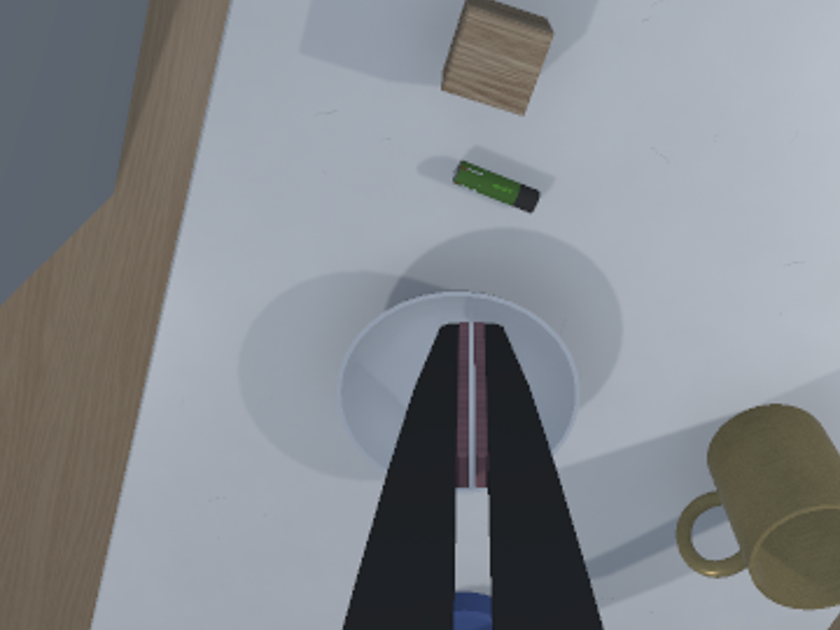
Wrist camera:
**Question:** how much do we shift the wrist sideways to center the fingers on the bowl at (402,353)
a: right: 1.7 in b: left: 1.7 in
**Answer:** b: left: 1.7 in

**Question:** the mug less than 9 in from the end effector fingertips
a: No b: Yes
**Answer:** a: No

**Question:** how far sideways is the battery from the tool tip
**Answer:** right: 0.6 in

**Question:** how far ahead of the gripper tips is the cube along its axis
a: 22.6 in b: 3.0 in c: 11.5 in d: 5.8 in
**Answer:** c: 11.5 in

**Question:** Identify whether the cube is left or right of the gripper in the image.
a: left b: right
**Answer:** b: right

